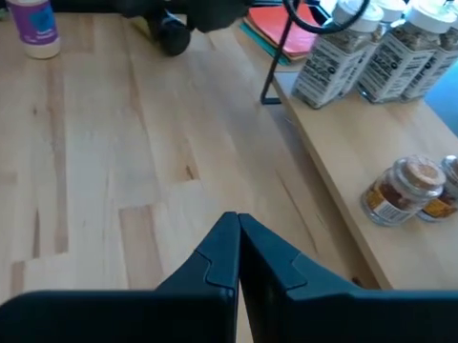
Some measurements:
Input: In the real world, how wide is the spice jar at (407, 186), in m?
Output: Close to 0.041 metres.
